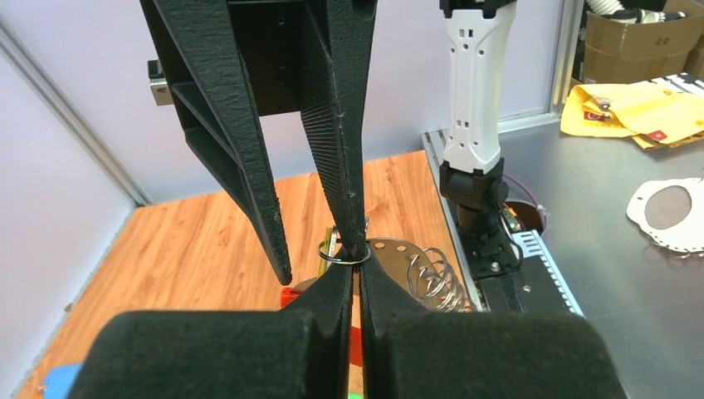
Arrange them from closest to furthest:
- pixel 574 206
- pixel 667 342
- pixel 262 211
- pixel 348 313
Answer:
1. pixel 348 313
2. pixel 262 211
3. pixel 667 342
4. pixel 574 206

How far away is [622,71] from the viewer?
4.661 ft

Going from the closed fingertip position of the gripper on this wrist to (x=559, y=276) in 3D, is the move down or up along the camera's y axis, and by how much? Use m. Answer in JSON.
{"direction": "down", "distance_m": 0.083}

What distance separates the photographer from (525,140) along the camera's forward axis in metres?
0.731

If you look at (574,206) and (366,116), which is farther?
(366,116)

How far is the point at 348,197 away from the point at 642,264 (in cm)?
54.1

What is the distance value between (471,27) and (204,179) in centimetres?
73.7

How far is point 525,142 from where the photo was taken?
72.8 centimetres

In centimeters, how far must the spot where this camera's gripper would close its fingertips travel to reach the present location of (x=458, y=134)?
34.7

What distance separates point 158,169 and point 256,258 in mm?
414

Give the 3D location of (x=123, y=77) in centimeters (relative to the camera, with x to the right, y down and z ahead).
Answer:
(-47.8, -25.5, 72.1)

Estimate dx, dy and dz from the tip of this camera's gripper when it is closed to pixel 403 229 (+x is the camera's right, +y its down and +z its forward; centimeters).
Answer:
(7.9, 2.7, 48.1)

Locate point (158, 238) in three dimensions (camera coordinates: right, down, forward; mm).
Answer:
(-429, 75, 763)

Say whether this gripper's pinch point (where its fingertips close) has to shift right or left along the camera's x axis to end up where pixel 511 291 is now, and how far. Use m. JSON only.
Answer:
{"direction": "right", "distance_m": 0.214}

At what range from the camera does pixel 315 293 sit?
0.302 ft

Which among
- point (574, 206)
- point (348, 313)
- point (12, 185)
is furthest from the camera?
point (12, 185)

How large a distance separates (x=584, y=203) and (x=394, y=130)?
1.348 feet

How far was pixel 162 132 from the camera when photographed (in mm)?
805

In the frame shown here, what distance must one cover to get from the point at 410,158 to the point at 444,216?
0.192 meters

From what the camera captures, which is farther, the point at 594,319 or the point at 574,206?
the point at 574,206

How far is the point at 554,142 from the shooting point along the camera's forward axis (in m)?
0.708

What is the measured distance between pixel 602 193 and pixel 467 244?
247mm

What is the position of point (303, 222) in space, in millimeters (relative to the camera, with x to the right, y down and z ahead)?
(-107, 37, 700)

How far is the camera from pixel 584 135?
2.291ft

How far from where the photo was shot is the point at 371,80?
0.742 metres

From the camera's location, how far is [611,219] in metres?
0.544

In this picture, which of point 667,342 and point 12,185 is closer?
point 667,342
